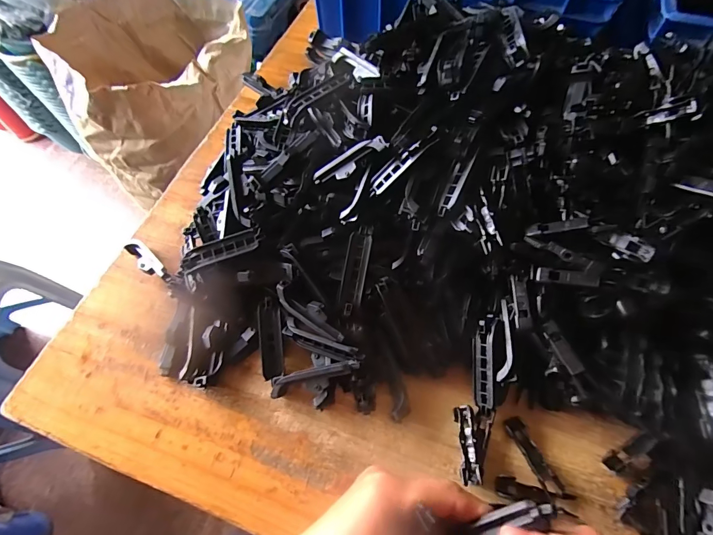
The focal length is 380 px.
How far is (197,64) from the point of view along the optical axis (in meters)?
0.67

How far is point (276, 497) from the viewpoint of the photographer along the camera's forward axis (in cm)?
27.5

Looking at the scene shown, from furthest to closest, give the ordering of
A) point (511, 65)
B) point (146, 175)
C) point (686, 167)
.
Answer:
point (146, 175)
point (511, 65)
point (686, 167)

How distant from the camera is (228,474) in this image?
0.28m

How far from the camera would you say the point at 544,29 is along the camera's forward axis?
12.48 inches

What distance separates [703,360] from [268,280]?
1.068 ft

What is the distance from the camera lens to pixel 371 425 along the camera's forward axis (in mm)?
302

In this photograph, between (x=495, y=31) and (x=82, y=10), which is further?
(x=82, y=10)

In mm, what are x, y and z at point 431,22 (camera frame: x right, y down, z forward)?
(65, -214, 333)

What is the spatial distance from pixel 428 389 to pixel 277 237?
7.11 inches

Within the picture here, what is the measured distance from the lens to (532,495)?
0.27 metres

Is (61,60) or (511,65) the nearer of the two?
(511,65)

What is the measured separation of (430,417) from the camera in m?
0.30

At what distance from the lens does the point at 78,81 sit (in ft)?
2.07

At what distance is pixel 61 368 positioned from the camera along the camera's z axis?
1.065 ft

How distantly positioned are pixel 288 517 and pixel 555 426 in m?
0.21

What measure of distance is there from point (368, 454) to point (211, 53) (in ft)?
2.39

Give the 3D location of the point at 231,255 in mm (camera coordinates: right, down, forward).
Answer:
(-104, -10, 319)

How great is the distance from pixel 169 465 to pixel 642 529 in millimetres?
340

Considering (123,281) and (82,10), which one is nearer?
(123,281)

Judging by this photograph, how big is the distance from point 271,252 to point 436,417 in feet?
0.63

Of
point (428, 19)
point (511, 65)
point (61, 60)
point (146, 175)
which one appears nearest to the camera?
point (511, 65)

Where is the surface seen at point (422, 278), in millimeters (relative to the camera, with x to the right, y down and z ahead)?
(55, 9, 318)
